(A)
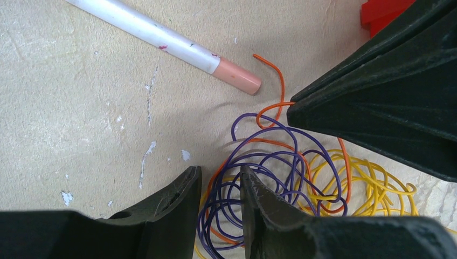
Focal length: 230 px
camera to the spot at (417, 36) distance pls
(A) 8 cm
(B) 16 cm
(A) 8 cm
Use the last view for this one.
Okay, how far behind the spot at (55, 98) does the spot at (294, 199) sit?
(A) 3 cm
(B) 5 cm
(B) 5 cm
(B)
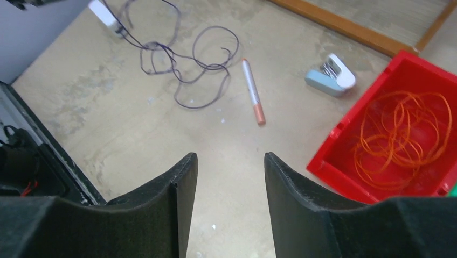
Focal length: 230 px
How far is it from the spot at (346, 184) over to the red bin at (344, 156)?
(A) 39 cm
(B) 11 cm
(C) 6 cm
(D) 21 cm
(C) 6 cm
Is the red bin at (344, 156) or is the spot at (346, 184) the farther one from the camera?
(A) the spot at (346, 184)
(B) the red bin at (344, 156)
(B) the red bin at (344, 156)
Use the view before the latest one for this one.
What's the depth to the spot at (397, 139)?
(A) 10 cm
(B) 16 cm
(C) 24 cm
(A) 10 cm
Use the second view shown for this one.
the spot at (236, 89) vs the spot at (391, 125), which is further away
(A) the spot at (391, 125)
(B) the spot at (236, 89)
(B) the spot at (236, 89)
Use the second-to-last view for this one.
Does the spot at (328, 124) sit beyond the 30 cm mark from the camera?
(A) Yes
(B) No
(B) No
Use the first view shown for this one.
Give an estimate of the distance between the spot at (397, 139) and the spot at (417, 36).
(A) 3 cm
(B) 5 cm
(B) 5 cm
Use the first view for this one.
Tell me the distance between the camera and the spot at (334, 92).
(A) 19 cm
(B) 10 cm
(B) 10 cm
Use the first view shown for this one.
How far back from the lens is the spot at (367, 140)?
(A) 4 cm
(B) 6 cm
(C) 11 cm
(C) 11 cm
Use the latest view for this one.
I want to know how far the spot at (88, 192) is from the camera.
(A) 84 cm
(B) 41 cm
(B) 41 cm
